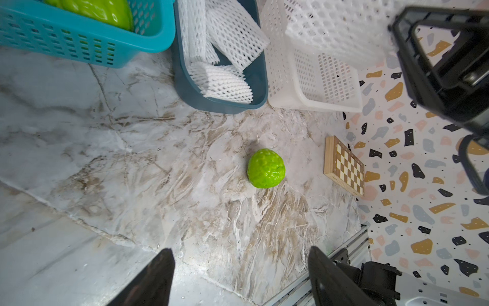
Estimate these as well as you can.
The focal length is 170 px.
- claw alignment to the teal basket near [106, 48]: 138 millimeters left, 103 millimeters up
- camera depth of the teal basket near [106, 48]: 174 millimeters
